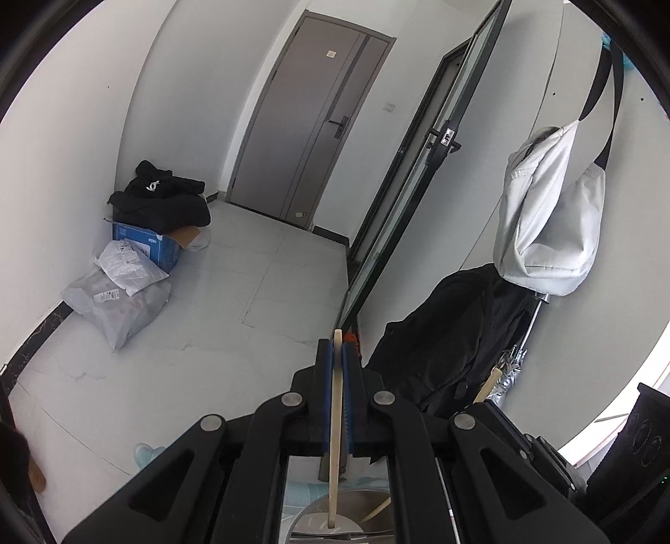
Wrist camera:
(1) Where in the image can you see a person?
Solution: Can't see any person
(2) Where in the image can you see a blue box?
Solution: (147, 247)
